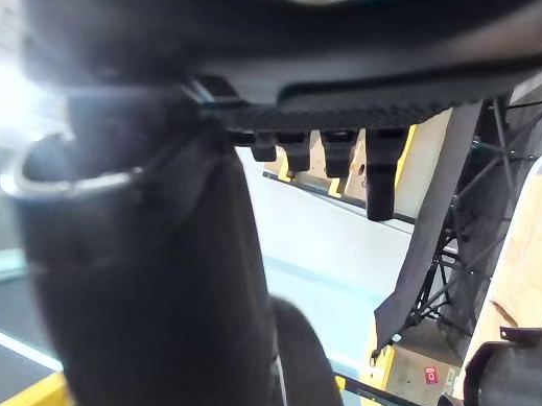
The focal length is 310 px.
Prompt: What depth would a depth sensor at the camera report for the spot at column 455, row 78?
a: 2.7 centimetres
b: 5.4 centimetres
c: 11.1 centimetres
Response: b

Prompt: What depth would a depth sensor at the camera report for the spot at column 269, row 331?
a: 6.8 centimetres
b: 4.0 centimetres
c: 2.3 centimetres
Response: a

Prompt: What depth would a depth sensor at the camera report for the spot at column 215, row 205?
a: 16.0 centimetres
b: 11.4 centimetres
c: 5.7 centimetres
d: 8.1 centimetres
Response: c

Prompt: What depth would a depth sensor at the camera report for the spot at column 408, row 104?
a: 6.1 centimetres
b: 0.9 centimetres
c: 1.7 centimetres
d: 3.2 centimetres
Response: a

